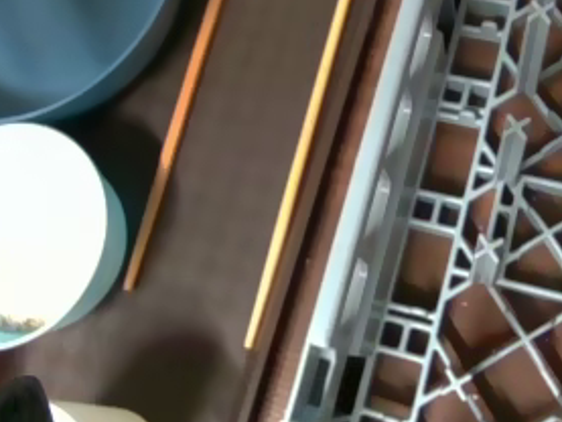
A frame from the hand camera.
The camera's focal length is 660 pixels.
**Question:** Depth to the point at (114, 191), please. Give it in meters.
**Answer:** That's 0.405 meters.

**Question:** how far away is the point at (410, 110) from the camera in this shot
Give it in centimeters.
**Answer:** It's roughly 30.2 centimeters from the lens.

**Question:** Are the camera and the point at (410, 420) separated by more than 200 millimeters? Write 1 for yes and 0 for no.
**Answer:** 1

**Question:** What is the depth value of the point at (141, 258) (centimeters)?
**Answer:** It's 38.7 centimeters away.

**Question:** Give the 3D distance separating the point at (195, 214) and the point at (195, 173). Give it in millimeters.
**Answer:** approx 24 millimeters

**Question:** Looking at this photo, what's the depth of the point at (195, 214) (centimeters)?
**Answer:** 38.7 centimeters or so.

